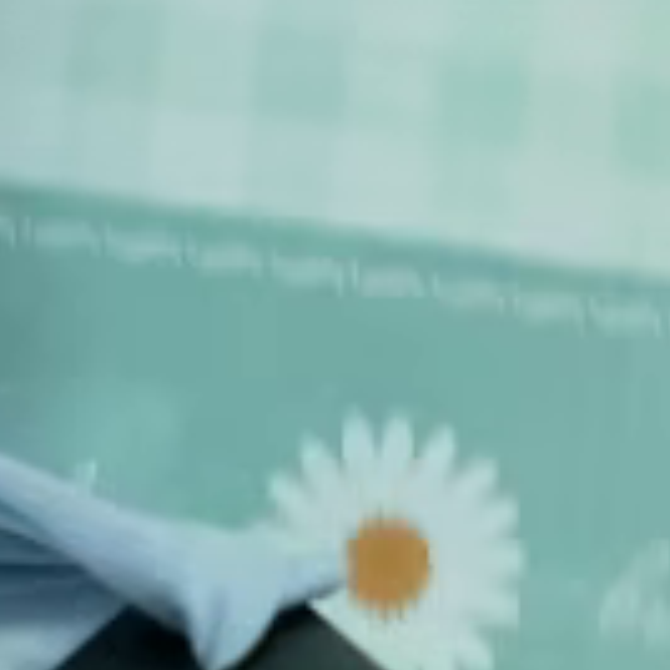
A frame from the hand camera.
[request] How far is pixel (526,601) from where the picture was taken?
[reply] 0.521 m
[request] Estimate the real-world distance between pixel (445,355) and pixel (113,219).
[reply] 0.157 m
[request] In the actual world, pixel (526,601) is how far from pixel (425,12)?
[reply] 0.262 m
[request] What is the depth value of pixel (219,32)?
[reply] 0.497 m
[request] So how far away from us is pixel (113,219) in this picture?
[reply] 0.489 m
